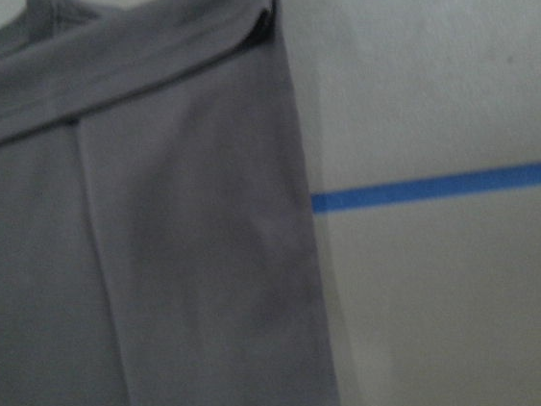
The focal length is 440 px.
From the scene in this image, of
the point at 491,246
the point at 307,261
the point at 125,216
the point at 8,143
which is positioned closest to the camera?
the point at 491,246

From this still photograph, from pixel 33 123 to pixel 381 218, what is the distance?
20.7cm

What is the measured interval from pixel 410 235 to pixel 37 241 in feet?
0.673

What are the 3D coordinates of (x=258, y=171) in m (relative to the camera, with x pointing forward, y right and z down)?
(0.223, -0.006, -0.016)

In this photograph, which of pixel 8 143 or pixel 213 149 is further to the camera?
pixel 8 143

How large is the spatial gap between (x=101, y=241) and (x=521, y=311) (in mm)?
207

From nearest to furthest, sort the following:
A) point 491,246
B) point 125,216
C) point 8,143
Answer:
point 491,246
point 125,216
point 8,143

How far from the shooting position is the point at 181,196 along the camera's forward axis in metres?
0.230

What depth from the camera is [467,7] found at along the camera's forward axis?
7.91 inches

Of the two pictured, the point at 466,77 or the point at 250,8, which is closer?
the point at 466,77

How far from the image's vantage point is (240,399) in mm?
216

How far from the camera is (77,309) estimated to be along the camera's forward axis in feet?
0.802

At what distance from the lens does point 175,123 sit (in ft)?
0.767

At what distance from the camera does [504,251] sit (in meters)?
0.191

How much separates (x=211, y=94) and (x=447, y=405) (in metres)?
0.184

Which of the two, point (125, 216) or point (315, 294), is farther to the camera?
point (125, 216)

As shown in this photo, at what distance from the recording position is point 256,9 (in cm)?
22.6

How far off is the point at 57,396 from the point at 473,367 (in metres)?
0.216

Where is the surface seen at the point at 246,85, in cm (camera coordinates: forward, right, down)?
(22.8, -1.2, -6.0)

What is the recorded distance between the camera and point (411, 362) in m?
0.197

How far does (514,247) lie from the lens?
19.0 cm

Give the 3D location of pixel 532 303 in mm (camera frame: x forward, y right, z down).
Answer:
(186, 110, 42)

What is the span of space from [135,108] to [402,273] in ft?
0.530
